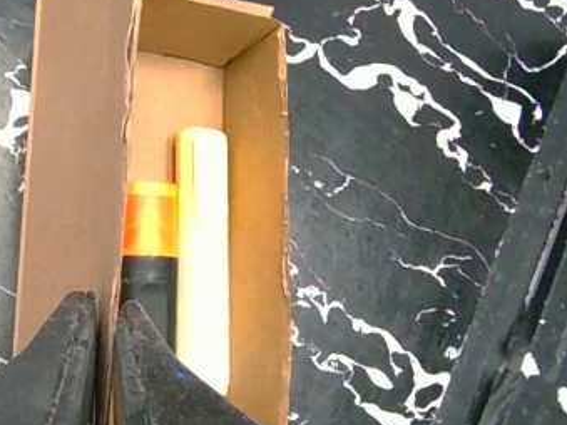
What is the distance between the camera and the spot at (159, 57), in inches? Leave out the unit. 13.1
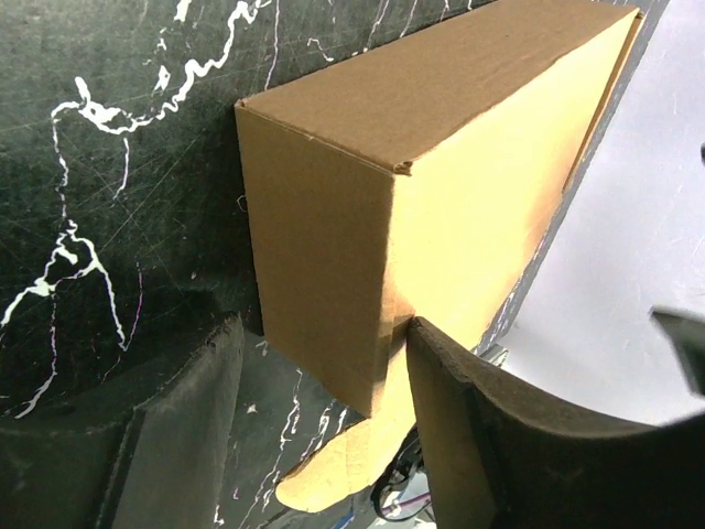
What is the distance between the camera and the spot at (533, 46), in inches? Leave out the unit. 6.2
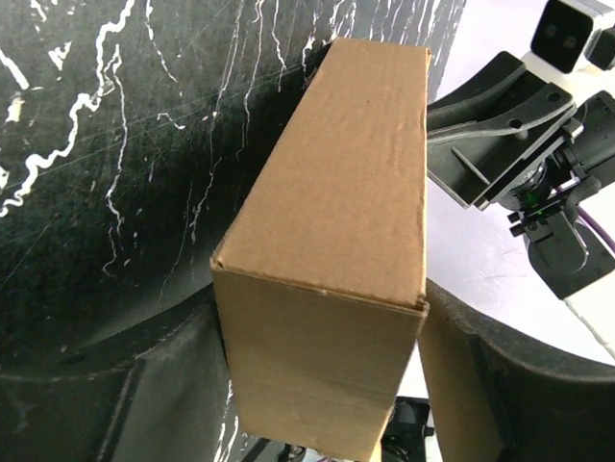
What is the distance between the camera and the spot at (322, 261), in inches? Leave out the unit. 3.9
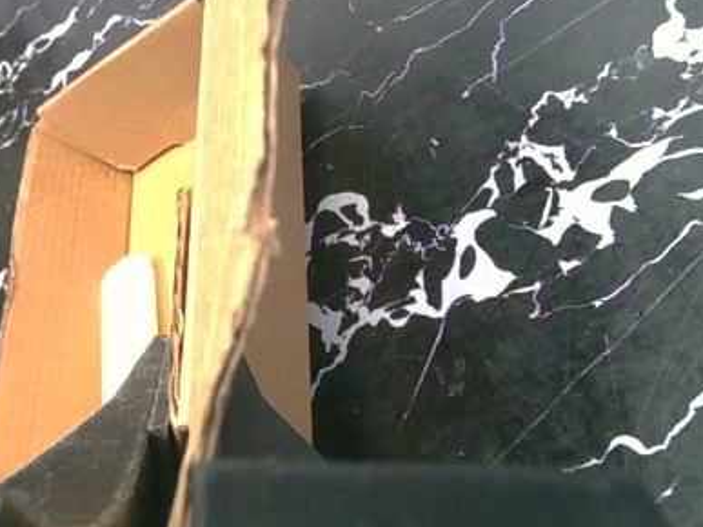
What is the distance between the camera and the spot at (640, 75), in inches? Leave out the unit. 9.0
